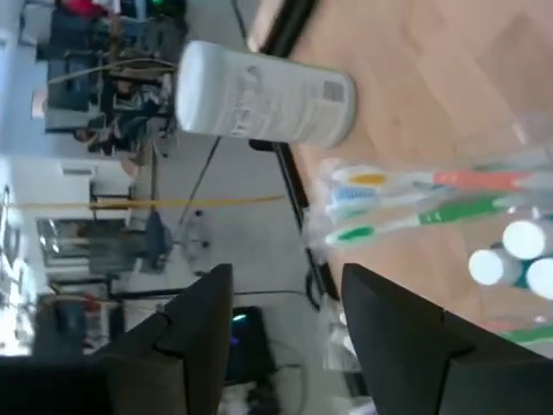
3D distance between the point at (269, 188) and the point at (137, 232): 1.89 m.
the point at (28, 114) camera distance: 4.59 m.
measured depth of the point at (76, 145): 4.93 m.
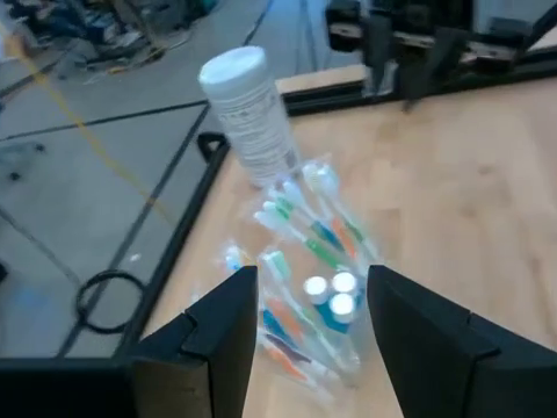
3D distance between the point at (108, 339) and the point at (392, 308): 1.79 m.
the point at (312, 355) camera distance: 0.36 m.
measured depth of the point at (27, 246): 2.34 m.
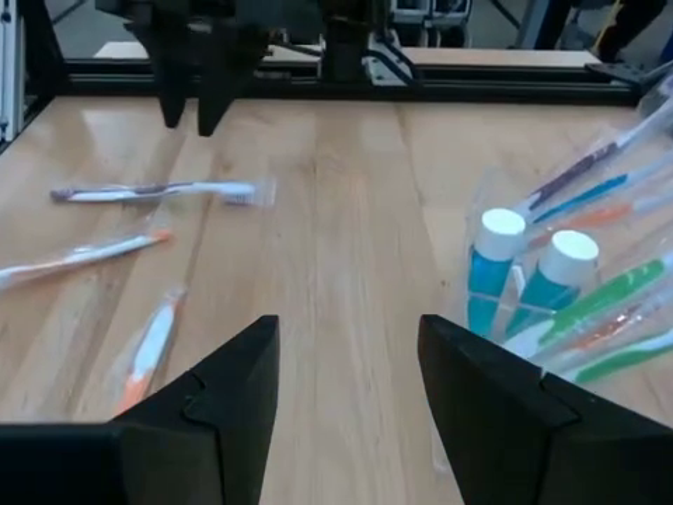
3D distance between the point at (382, 376) and the point at (330, 425): 0.05 m.
the point at (518, 100) camera distance: 0.57 m.
measured depth of the point at (58, 59): 0.51 m.
